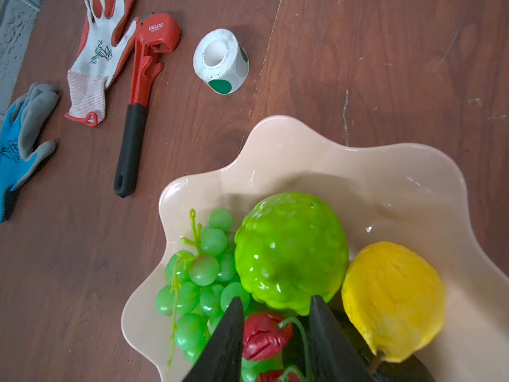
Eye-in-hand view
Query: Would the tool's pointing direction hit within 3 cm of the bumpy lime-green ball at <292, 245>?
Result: Yes
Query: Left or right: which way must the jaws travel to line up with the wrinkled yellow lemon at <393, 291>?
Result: Right
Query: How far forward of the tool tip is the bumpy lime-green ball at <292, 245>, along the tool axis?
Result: 2.8 cm
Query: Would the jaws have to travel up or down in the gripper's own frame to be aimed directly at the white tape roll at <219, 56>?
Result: Up
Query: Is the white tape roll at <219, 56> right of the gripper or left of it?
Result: Left
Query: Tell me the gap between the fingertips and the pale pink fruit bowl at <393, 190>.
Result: 9.5 cm
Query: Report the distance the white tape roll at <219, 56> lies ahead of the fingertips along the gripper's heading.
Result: 19.5 cm
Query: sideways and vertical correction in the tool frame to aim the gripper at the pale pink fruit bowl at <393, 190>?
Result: 7.3 cm to the right, 2.6 cm up
